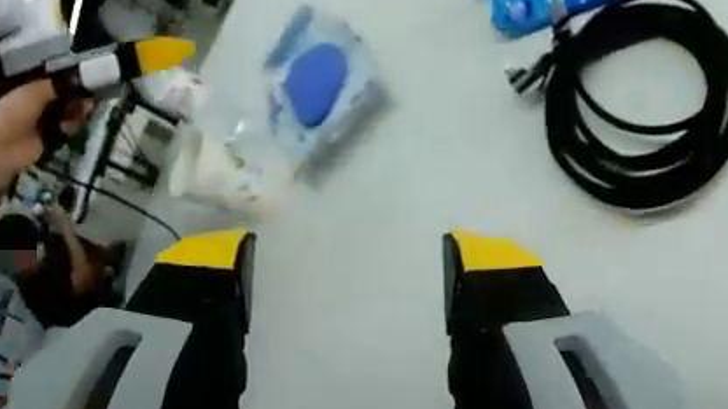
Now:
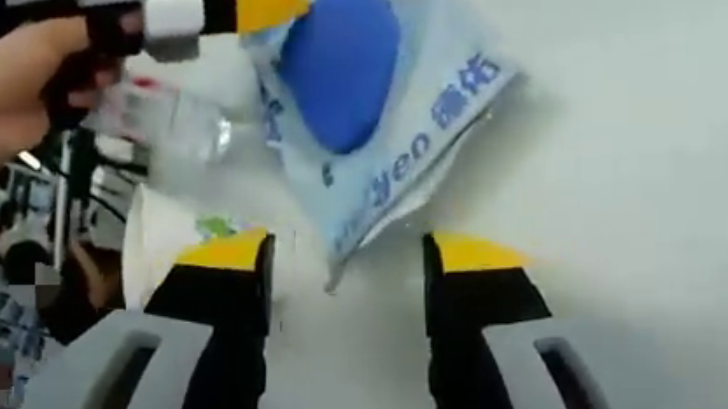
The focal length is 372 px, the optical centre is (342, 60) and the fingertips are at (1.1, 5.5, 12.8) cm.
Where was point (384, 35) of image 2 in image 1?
[337, 72]
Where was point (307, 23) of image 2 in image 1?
[300, 63]
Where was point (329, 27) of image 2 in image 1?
[312, 66]
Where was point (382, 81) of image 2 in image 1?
[331, 95]
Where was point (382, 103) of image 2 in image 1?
[330, 106]
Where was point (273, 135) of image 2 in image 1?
[274, 121]
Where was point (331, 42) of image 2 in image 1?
[311, 74]
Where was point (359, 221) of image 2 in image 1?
[309, 152]
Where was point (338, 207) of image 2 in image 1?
[302, 151]
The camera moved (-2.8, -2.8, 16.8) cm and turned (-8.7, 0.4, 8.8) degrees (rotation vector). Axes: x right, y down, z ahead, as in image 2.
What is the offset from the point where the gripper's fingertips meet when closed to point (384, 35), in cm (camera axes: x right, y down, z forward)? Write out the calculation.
In image 1: (337, 72)
Lens distortion: small
Without the rotation = (337, 72) rotated by (8.7, -0.4, -8.8) degrees = (332, 16)
Parallax in x = 332 − 384 = -52 px
Pixels from centre = 332 − 342 = -10 px
Depth = (focal length × move right − pixels from centre × move ahead) ÷ parallax = (372 × (-2.8) − (-10) × 16.8) ÷ (-52) = (-1041.6 − (-168)) ÷ (-52) = -873.6 ÷ (-52) = 16.8 cm
Right of the camera = (x − centre x) × depth ÷ focal length = (384 − 342) × 16.8 ÷ 372 = 1.9 cm
Down from the camera = (y − centre y) × depth ÷ focal length = (35 − 60) × 16.8 ÷ 372 = -1.1 cm
From the fingertips = (right, down, depth) − fingertips = (1.9, -1.1, 16.8) − (1.1, 5.5, 12.8) = (0.8, -6.6, 4.0) cm
Is that point where the fingertips would close? no
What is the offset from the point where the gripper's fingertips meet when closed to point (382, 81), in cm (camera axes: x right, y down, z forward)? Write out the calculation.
In image 1: (331, 95)
Lens distortion: small
Without the rotation = (331, 95) rotated by (8.7, -0.4, -8.8) degrees = (330, 40)
Parallax in x = 330 − 382 = -52 px
Pixels from centre = 330 − 342 = -12 px
Depth = (focal length × move right − pixels from centre × move ahead) ÷ parallax = (372 × (-2.8) − (-12) × 16.8) ÷ (-52) = (-1041.6 − (-201.6)) ÷ (-52) = -840 ÷ (-52) = 16.2 cm
Right of the camera = (x − centre x) × depth ÷ focal length = (382 − 342) × 16.2 ÷ 372 = 1.7 cm
Down from the camera = (y − centre y) × depth ÷ focal length = (81 − 60) × 16.2 ÷ 372 = 0.9 cm
From the fingertips = (right, down, depth) − fingertips = (1.7, 0.9, 16.2) − (1.1, 5.5, 12.8) = (0.6, -4.6, 3.4) cm
Is that point where the fingertips would close? no
